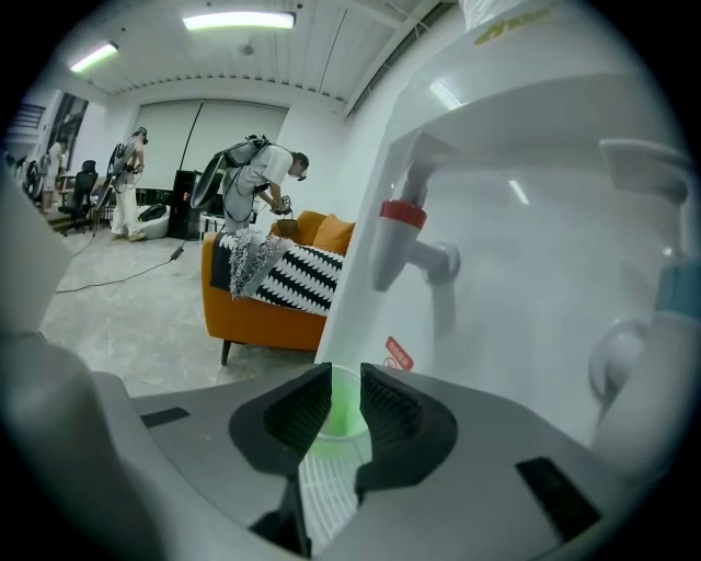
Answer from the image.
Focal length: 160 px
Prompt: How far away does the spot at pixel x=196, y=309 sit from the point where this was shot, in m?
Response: ~0.813 m

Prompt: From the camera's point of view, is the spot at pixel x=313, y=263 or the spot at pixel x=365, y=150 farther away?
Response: the spot at pixel x=365, y=150

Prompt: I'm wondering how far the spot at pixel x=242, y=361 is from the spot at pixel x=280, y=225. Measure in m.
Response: ~1.510 m

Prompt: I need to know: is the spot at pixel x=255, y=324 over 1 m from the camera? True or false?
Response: false

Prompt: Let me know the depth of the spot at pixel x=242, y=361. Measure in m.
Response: ~0.642 m

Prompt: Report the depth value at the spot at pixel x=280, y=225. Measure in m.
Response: ~1.739 m

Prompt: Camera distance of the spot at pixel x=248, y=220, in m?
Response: ~1.202 m

